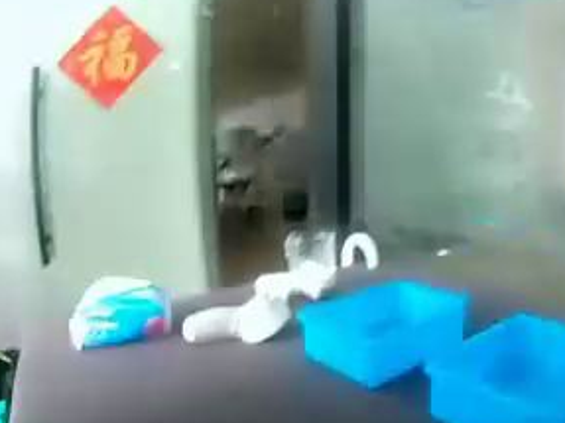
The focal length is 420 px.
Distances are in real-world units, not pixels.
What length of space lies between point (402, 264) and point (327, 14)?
576mm

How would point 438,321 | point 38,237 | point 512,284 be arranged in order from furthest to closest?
point 38,237 → point 512,284 → point 438,321

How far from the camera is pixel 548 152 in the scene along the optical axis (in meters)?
0.518

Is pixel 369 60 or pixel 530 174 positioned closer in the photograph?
pixel 530 174

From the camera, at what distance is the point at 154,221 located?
1694 mm

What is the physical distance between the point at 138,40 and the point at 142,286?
136.7cm

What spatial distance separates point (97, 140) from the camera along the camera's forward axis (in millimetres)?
1566

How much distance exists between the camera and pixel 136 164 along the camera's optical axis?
1.640m

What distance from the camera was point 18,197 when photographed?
1.468 m

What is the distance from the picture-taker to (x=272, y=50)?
1.294 m

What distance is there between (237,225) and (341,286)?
3.719 ft

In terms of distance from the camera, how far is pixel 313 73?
3.029 feet

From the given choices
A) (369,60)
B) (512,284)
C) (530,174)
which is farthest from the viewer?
(369,60)

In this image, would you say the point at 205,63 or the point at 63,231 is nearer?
the point at 63,231

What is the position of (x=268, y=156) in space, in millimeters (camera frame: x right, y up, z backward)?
(-50, 191, -1437)

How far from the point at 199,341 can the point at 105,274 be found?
129.7 cm

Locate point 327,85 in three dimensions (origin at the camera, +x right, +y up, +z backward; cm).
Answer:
(8.9, 27.8, -88.6)

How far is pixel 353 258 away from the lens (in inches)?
34.73

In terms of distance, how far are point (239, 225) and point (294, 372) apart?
139.8 centimetres

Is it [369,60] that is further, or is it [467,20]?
[369,60]

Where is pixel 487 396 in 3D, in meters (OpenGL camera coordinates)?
(0.143, -0.127, -0.247)

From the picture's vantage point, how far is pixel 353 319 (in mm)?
474

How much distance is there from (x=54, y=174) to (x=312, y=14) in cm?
118.2
